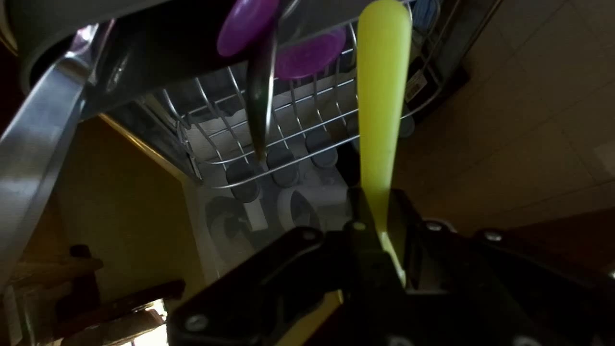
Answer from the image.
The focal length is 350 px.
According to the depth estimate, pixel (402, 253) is 5.5 inches from the camera.
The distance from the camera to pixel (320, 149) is 18.6 inches.
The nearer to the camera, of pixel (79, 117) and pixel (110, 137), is pixel (79, 117).
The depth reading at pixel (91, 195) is 44.3 inches.
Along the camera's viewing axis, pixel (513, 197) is 24.6 inches out.
